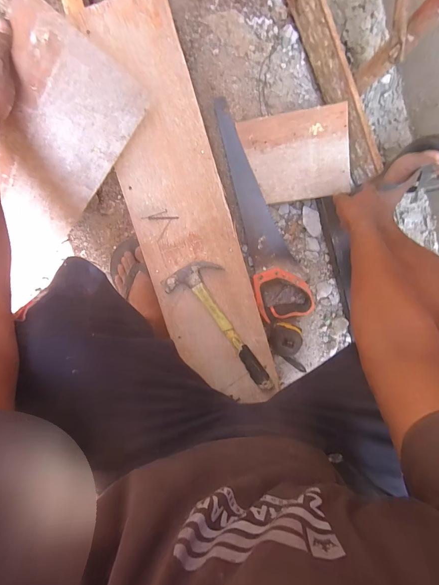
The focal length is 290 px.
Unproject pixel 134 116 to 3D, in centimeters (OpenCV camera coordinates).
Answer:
(-12.7, -26.1, 41.0)

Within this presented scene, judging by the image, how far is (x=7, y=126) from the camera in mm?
383

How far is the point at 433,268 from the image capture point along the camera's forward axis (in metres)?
0.468

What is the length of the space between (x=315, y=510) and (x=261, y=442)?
5.51 inches

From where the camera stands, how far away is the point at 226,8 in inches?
22.77

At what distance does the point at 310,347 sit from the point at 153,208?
51.2cm

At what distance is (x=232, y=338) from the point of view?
0.552m

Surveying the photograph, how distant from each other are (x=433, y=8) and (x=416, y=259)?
368 mm

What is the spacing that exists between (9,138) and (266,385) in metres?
0.588

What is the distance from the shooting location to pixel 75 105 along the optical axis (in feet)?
1.253

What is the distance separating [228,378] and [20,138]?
53.4 cm

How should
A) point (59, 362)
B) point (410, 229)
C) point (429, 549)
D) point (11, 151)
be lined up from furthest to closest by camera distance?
point (410, 229)
point (11, 151)
point (59, 362)
point (429, 549)

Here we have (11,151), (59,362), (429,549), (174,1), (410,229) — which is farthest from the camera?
(410,229)

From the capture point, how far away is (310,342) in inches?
29.80

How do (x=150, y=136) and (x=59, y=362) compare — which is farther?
(x=150, y=136)

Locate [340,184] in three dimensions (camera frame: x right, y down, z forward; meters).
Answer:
(0.254, -0.231, 0.622)

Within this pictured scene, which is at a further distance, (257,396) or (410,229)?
(410,229)

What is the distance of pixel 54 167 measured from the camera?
44.2 centimetres

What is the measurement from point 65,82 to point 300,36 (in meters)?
0.534

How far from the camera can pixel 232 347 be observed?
0.564 meters

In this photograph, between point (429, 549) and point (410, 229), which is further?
point (410, 229)

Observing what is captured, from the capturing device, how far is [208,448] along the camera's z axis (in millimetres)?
338

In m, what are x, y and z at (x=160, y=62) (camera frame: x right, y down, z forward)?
(-0.102, -0.394, 0.469)
